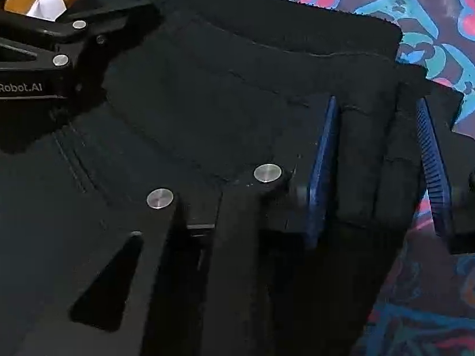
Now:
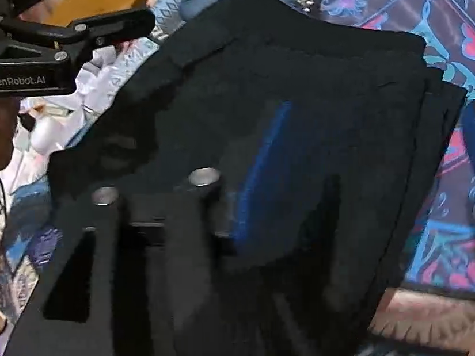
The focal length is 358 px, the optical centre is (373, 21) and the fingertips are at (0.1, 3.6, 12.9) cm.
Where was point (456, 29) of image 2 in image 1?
out of view
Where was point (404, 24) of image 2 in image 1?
out of view
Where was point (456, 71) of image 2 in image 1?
[448, 59]
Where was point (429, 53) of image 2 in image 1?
[409, 29]
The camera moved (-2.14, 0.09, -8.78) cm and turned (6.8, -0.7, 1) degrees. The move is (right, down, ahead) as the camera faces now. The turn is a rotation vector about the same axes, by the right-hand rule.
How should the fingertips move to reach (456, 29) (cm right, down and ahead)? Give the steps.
Same point in image 1: out of view, so can't triangulate
Depth: about 28.3 cm
Right of the camera = (x - centre x) * depth / focal length = (456 - 373) * 28.3 / 358 = 6.6 cm
Down from the camera = (y - centre y) * depth / focal length = (29 - 21) * 28.3 / 358 = 0.6 cm
From the fingertips = (right, down, depth) - fingertips = (6.6, 0.6, 28.3) - (0.1, 3.6, 12.9) = (6.5, -3.0, 15.4) cm
If I closed now, would that point be between the fingertips? no
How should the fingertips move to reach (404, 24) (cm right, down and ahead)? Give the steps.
Same point in image 1: out of view, so can't triangulate
Depth: about 29.3 cm
Right of the camera = (x - centre x) * depth / focal length = (404 - 373) * 29.3 / 358 = 2.5 cm
Down from the camera = (y - centre y) * depth / focal length = (24 - 21) * 29.3 / 358 = 0.2 cm
From the fingertips = (right, down, depth) - fingertips = (2.5, 0.2, 29.3) - (0.1, 3.6, 12.9) = (2.4, -3.4, 16.4) cm
If I closed now, would that point be between the fingertips? no
